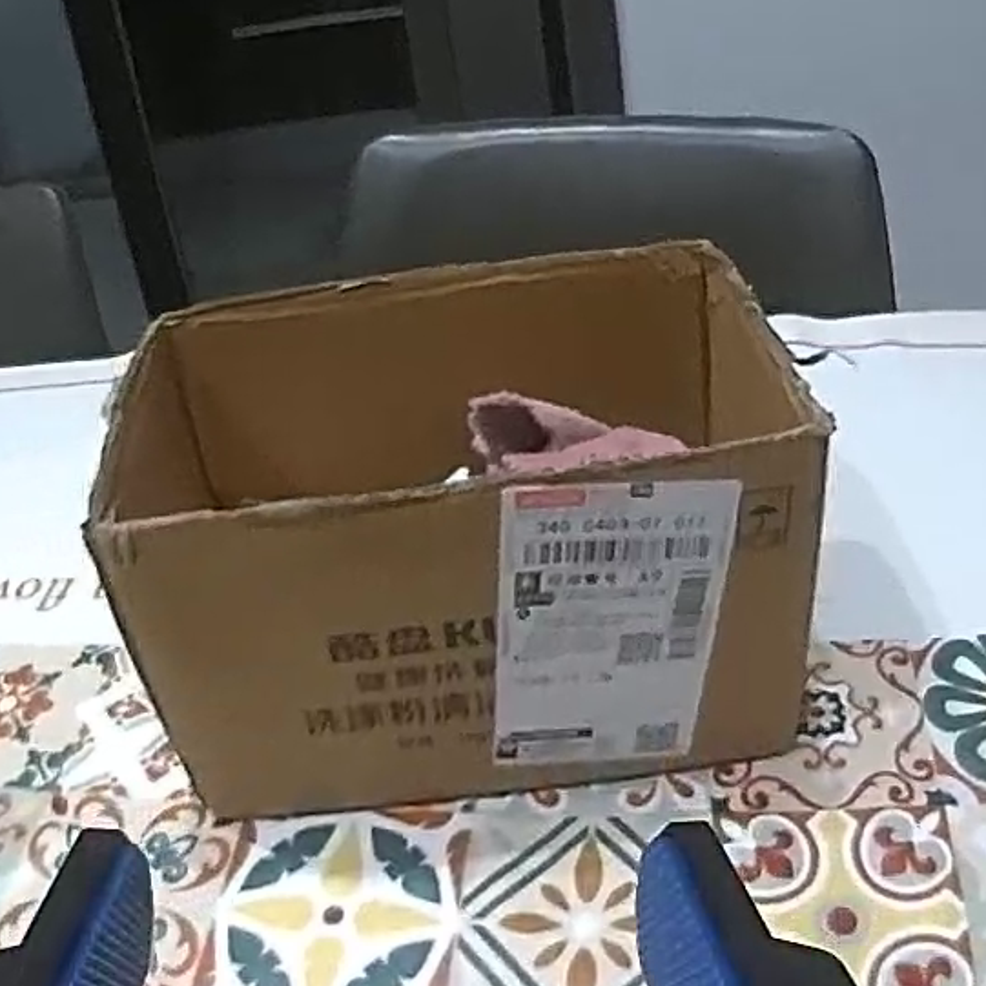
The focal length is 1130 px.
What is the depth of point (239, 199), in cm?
304.1
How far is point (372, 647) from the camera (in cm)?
36.6
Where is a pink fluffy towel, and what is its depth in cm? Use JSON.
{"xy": [520, 438], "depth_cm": 40.8}
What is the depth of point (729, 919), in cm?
9.8
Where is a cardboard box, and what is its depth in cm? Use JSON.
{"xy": [328, 609], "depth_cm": 35.5}
